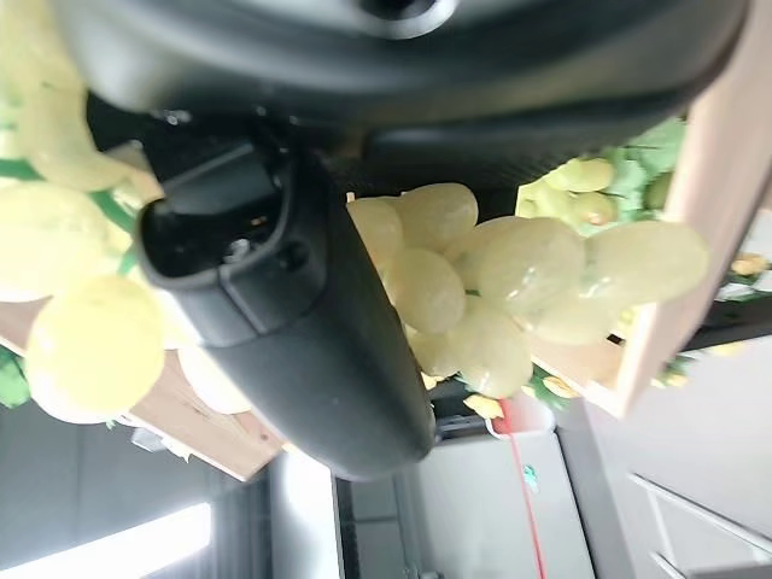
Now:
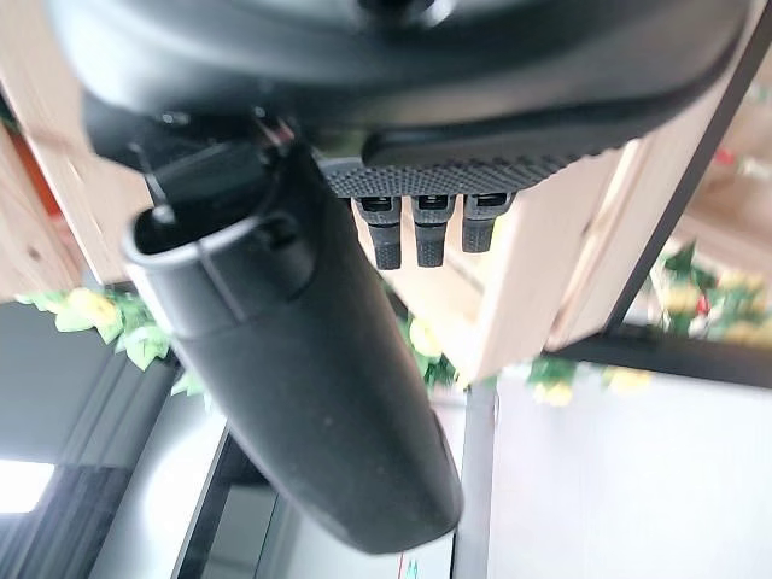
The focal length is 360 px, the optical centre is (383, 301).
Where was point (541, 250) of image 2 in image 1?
[660, 340]
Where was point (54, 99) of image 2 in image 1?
hidden
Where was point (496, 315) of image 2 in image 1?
[634, 385]
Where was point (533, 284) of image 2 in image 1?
[656, 355]
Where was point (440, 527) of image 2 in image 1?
on the gripper
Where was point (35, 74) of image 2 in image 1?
hidden
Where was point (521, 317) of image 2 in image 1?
[649, 372]
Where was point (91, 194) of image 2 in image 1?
hidden
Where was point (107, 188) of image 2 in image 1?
hidden
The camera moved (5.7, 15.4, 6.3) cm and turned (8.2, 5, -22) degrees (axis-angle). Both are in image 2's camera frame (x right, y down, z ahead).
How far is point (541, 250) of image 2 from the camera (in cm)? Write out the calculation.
Match in image 1: (660, 340)
Lens distortion: small
With the camera's turn undone = (660, 340) rotated by (-8.2, -5, 22) degrees = (582, 483)
Disparity in y = 483 − 250 = 233 px
Pixels from centre = 483 − 301 = 182 px
Depth = (focal length × move down − pixels from centre × move ahead) ÷ disparity = (360 × 15.4 − 182 × 6.3) ÷ 233 = (5544 − 1146.6) ÷ 233 = 4397.4 ÷ 233 = 18.9 cm
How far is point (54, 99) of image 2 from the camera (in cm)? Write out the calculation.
Match in image 1: hidden, so can't triangulate
Estimated depth ≈ 21.9 cm
